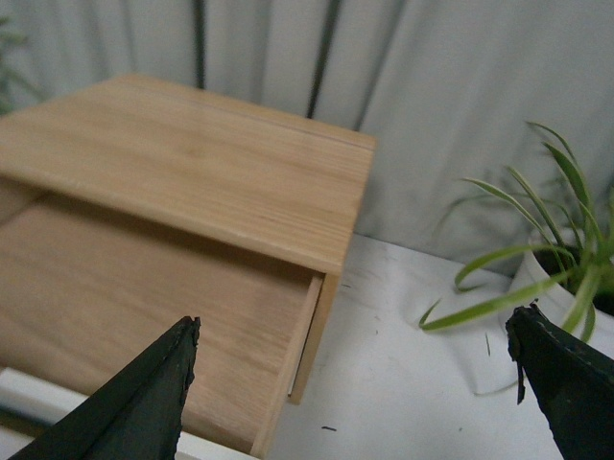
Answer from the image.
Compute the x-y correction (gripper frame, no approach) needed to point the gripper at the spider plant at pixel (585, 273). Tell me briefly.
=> Go 294 mm to the right and 173 mm down.
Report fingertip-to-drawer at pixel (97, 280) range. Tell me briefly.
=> 293 mm from the fingertips.
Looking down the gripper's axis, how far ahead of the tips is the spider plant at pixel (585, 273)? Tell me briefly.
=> That'd be 260 mm.
